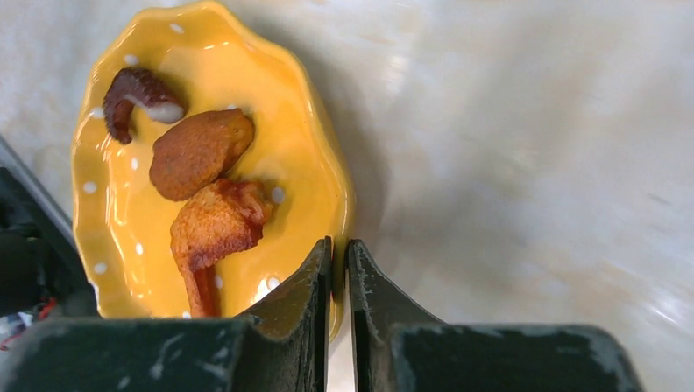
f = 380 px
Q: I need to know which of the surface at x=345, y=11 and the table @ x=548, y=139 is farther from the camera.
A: surface at x=345, y=11
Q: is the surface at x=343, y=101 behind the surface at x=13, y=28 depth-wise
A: Nope.
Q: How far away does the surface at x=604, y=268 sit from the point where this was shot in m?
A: 0.118
